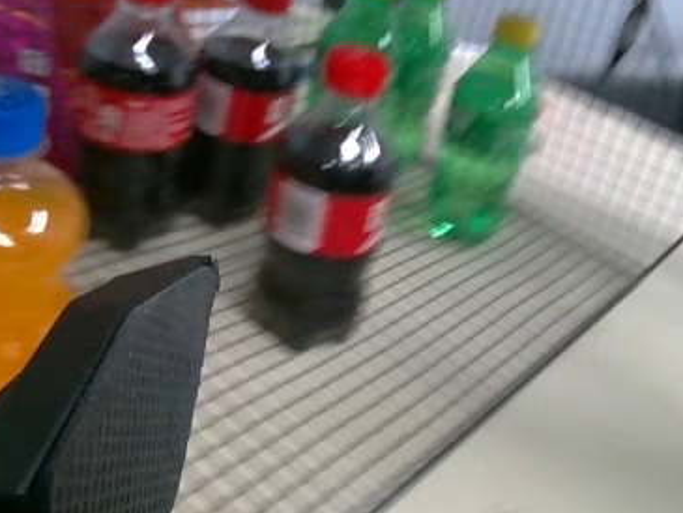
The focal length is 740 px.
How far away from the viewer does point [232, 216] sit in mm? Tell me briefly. About 478 mm from the camera.
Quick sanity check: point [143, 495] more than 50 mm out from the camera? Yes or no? Yes
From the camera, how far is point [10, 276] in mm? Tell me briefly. 237 mm from the camera.
